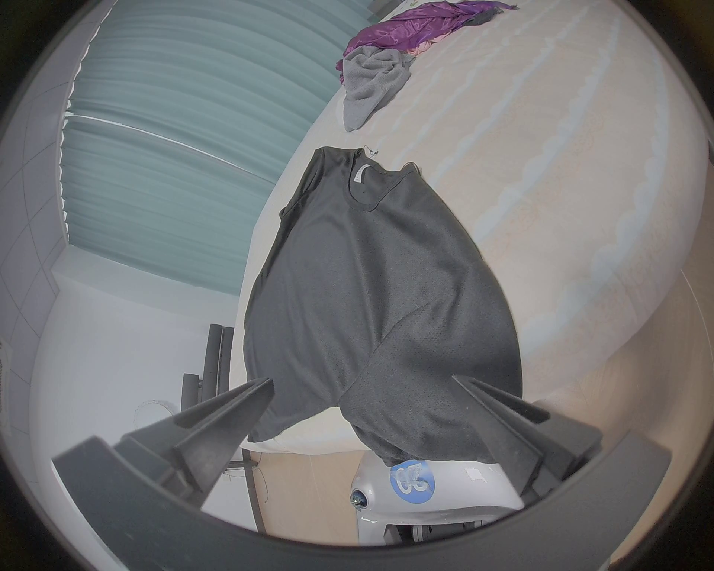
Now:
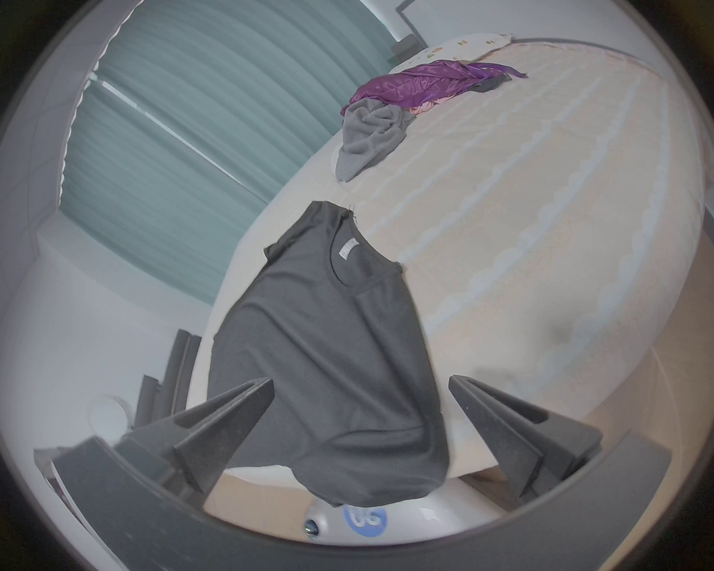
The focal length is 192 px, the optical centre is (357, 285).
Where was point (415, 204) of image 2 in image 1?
[441, 121]
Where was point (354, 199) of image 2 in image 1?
[372, 138]
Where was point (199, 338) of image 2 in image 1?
[231, 328]
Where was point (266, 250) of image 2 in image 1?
[280, 213]
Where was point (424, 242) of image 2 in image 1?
[463, 148]
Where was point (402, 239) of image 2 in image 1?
[437, 153]
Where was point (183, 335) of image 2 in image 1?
[216, 329]
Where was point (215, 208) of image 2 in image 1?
[224, 200]
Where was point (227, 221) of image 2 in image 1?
[238, 210]
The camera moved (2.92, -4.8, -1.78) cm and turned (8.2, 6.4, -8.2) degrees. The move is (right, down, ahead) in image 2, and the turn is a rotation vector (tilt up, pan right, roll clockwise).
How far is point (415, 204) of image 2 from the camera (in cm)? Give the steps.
Same point in image 1: (441, 121)
Lens distortion: too large to triangulate
Depth ≈ 22.5 cm
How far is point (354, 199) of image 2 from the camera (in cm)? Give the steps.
Same point in image 1: (372, 138)
Lens distortion: too large to triangulate
Depth ≈ 33.5 cm
